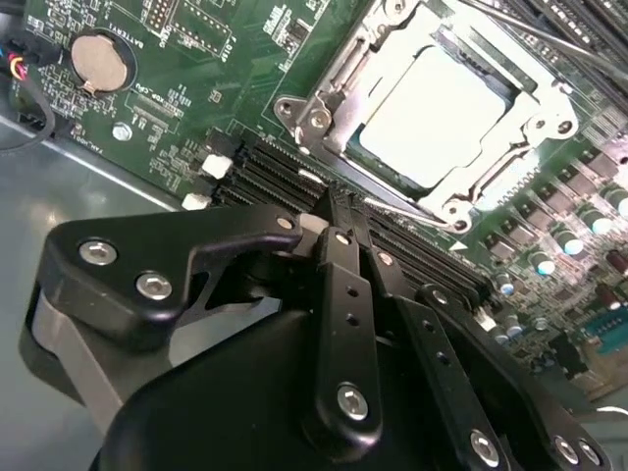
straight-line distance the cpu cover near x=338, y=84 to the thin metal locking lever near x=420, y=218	2.8 inches
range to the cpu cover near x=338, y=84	5.5 inches
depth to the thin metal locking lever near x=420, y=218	6.9 inches
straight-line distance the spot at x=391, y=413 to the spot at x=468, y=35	4.9 inches
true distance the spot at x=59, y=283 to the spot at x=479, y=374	3.7 inches
